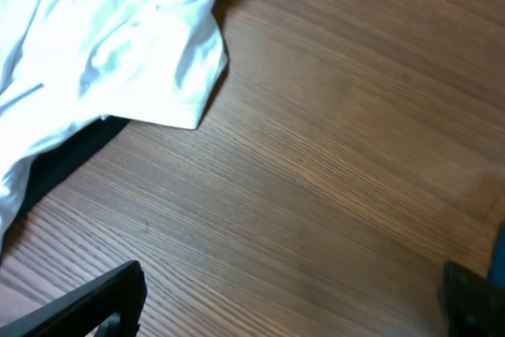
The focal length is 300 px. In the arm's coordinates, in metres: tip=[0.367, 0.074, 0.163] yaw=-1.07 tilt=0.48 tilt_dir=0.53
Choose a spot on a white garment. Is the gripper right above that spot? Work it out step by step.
White garment: pixel (99, 57)
Where the gripper would land: (295, 211)
Offset right in the picture ≈ -0.152 m
Offset up in the picture ≈ 0.121 m
Picture right, in the arm's axes = (cos(yaw), sin(yaw)) = (cos(-1.07), sin(-1.07)) = (0.480, -0.877)
Picture up, in the arm's axes = (-sin(yaw), cos(yaw)) = (0.877, 0.480)
Move = offset right · picture right + offset up · picture up = -0.152 · (0.480, -0.877) + 0.121 · (0.877, 0.480) = (0.033, 0.191) m
Goal = tip + move = (0.367, 0.074) + (0.033, 0.191) = (0.400, 0.265) m
Distance to move = √(0.033² + 0.191²) = 0.194 m
Lined up (within 0.02 m)? 0.194 ≥ 0.02, so no
